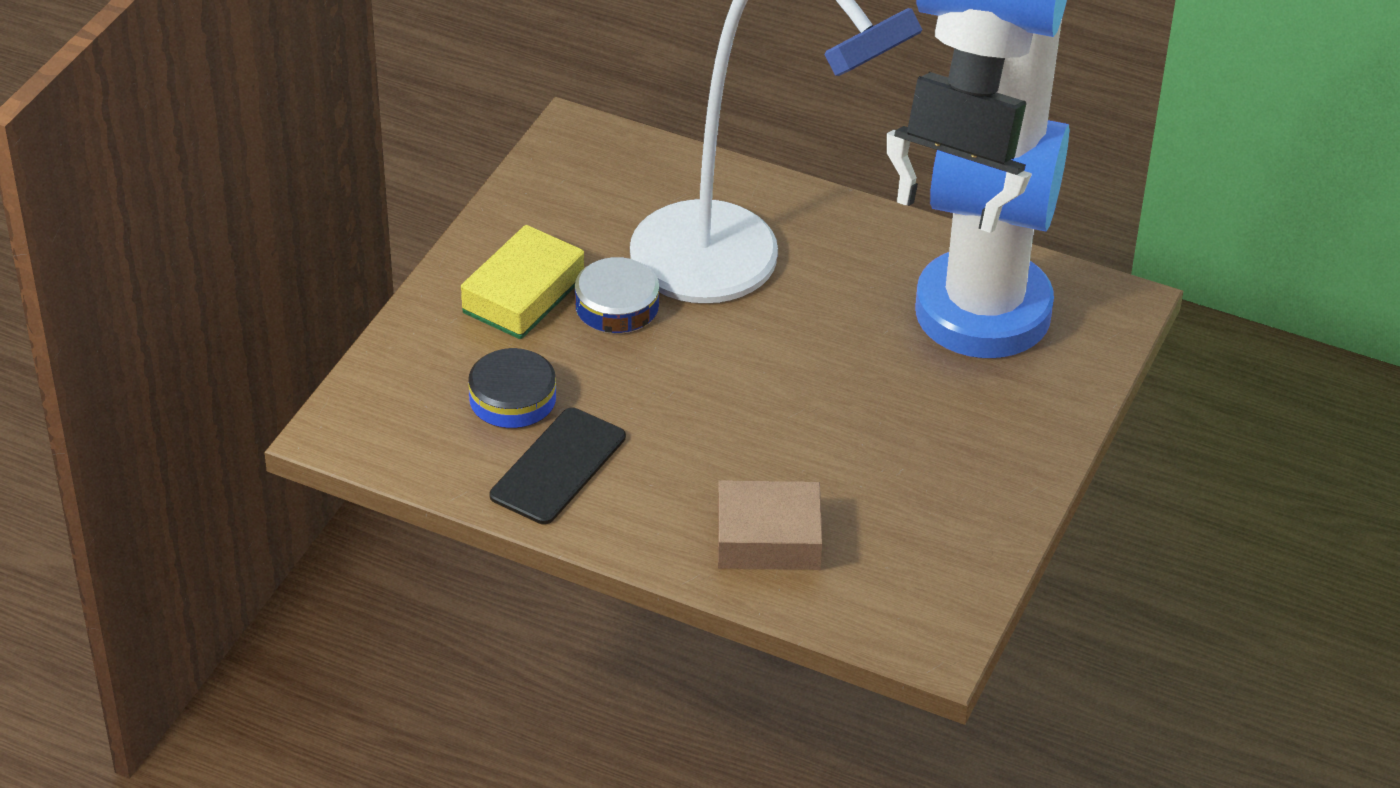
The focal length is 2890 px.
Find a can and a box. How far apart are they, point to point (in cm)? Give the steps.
Can: at (617, 295), depth ~ 290.8 cm
Box: at (769, 525), depth ~ 268.1 cm
Difference across the image ~ 26.5 cm
Depth difference = 290.8 - 268.1 = 22.7 cm
Straight-line distance = sqrt(difference across the image**2 + depth difference**2) = sqrt(26.5**2 + 22.7**2) = 34.9 cm
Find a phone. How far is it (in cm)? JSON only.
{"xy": [557, 465], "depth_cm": 277.3}
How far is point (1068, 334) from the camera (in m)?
2.930
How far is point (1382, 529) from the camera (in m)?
3.601
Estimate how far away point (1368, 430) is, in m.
3.727
